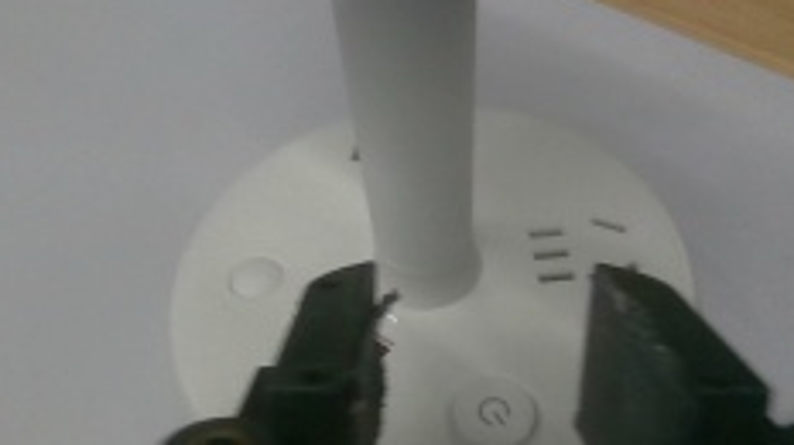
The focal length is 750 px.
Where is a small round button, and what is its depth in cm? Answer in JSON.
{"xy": [494, 409], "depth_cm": 14.2}
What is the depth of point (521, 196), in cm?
17.6
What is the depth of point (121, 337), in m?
0.197
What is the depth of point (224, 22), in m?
0.285
